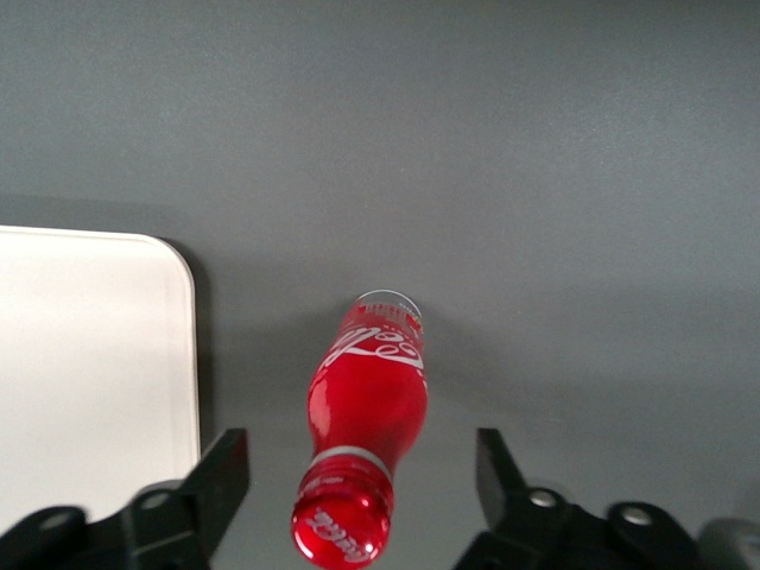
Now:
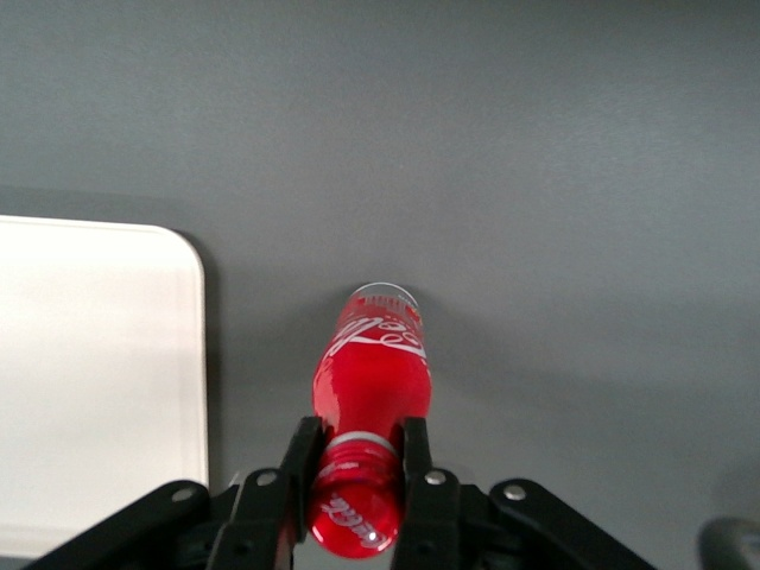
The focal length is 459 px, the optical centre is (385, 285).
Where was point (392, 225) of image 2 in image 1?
[393, 231]
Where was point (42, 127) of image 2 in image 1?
[21, 130]
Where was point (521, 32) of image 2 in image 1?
[531, 24]
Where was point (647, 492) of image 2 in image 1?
[663, 510]
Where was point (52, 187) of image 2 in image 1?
[34, 193]
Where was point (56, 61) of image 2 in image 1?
[34, 59]
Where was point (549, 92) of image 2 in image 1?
[560, 88]
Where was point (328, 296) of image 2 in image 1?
[325, 306]
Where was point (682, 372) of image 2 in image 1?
[700, 385]
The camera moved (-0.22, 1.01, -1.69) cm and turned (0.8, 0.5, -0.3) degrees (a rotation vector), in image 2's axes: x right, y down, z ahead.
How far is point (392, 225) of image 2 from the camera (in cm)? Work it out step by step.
In image 1: (393, 231)
Lens distortion: small
Without the rotation = (393, 231) rotated by (-0.8, -0.5, 0.3) degrees = (389, 238)
Shift in y = 238 - 225 = 13 px
Pixels from centre = 238 - 285 = -47 px
Depth = (focal length * move down - pixels from centre * move ahead) / shift = (459 * 1.01 - (-47) * (-1.69)) / 13 = (463.59 - 79.43) / 13 = 384.16 / 13 = 29.6 cm
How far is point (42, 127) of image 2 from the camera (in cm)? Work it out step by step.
In image 1: (21, 130)
Lens distortion: small
Without the rotation = (21, 130) rotated by (-0.8, -0.5, 0.3) degrees = (17, 134)
Shift in x = 17 - 42 = -25 px
Pixels from centre = 17 - 385 = -368 px
Depth = (focal length * move right - pixels from centre * move ahead) / shift = (459 * (-0.22) - (-368) * (-1.69)) / (-25) = (-100.98 - 621.92) / (-25) = -722.9 / (-25) = 28.9 cm
